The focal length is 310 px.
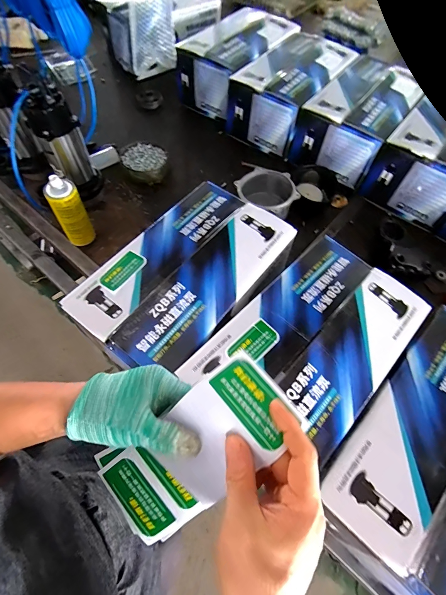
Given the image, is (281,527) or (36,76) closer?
(281,527)

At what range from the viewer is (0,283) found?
1584 millimetres

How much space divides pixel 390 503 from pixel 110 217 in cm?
84.5

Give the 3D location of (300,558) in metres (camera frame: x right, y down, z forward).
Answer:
(0.055, 0.185, 0.220)

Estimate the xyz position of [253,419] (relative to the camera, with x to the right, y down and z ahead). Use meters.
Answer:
(0.027, 0.110, 0.277)

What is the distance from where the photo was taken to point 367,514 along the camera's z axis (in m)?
0.387

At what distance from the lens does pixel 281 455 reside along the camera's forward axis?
264 millimetres

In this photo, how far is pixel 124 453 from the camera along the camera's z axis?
332 mm

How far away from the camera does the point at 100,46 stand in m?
1.270

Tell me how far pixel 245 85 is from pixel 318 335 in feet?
2.586

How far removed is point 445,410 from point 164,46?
1204mm

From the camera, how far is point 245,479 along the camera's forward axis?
25.0 cm

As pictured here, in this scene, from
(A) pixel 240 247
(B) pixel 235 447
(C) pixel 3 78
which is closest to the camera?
(B) pixel 235 447

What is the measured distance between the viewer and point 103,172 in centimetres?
93.5

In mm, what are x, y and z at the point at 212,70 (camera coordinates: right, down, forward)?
(-34, -703, 958)

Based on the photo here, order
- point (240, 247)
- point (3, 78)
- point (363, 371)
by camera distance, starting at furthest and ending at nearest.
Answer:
1. point (3, 78)
2. point (240, 247)
3. point (363, 371)

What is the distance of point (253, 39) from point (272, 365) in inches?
43.60

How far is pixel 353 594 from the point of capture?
107.3 centimetres

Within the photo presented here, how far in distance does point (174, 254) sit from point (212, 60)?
0.757 meters

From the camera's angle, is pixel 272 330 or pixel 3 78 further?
pixel 3 78

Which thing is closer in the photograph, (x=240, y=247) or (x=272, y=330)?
(x=272, y=330)

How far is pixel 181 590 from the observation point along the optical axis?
540mm

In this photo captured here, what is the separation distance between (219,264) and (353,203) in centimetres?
56.3
